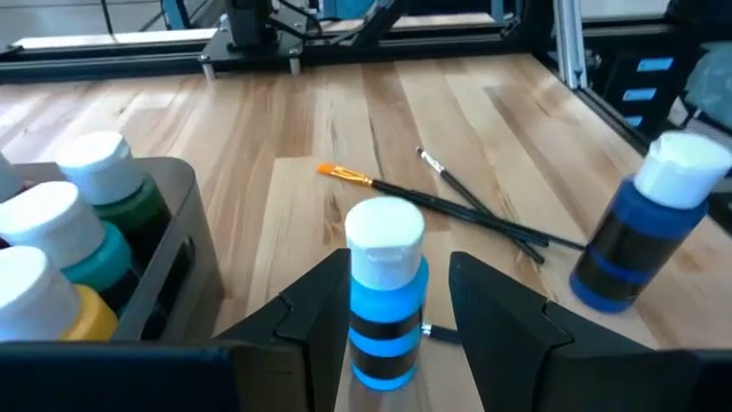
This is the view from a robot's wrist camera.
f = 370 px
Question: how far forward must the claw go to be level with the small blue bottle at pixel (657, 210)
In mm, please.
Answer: About 51mm

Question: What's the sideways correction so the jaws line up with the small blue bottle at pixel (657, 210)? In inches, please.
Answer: 4.4in right

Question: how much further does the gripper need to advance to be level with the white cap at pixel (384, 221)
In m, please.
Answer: About 0.015m

